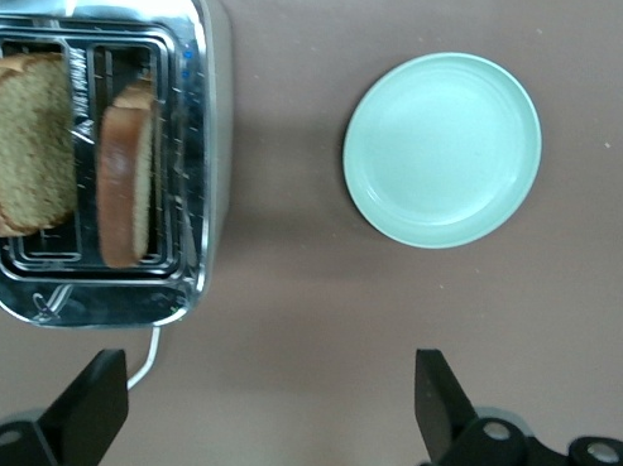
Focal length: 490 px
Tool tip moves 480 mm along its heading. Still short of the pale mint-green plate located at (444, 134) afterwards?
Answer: no
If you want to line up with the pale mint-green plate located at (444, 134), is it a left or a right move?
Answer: right
